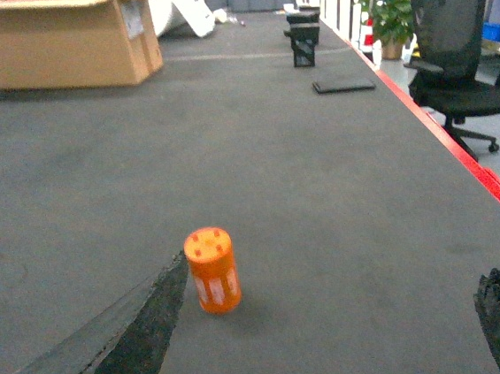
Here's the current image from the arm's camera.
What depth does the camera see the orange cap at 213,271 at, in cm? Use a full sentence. Measured from the camera, the orange cap at 213,271 is 33.4 cm away.
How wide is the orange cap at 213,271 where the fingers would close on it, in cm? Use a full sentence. A gripper closing on the orange cap at 213,271 needs an opening of about 4.1 cm.
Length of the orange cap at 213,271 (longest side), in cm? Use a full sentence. Measured along its longest side, the orange cap at 213,271 is about 9.2 cm.
